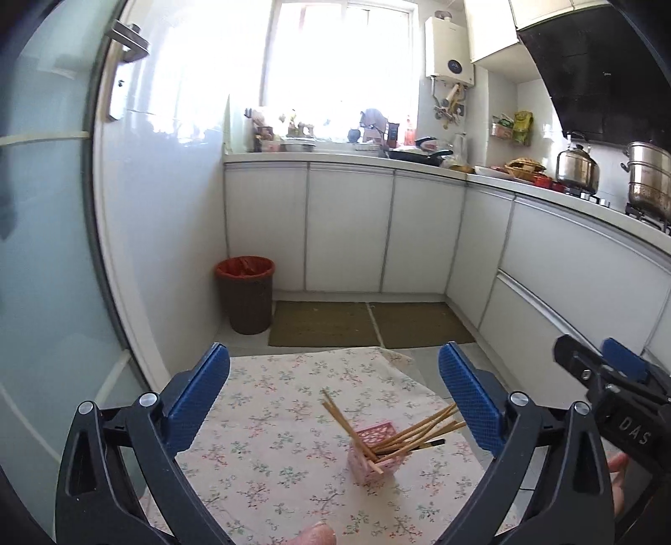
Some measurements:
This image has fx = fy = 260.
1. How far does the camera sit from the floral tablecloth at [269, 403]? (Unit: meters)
0.503 m
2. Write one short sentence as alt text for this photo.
A gripper with blue pads reaches toward a pink basket of chopsticks on a floral cloth, with a white kitchen behind.
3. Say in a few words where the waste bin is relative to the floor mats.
Next to them, on the left
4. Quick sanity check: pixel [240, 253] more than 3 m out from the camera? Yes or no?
No
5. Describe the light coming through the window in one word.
Bright
